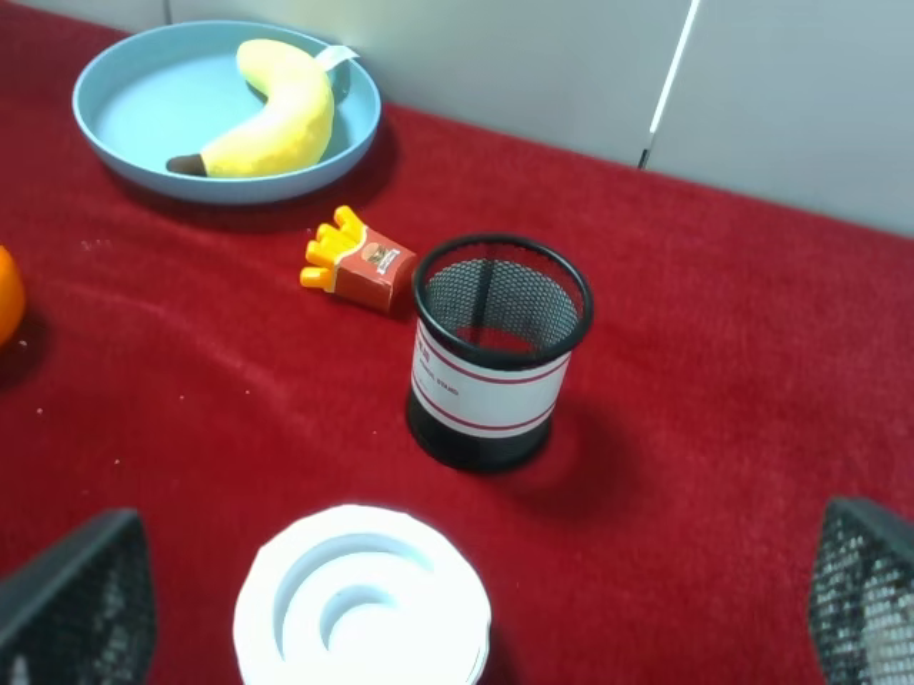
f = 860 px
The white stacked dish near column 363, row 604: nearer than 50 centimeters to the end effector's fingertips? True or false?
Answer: True
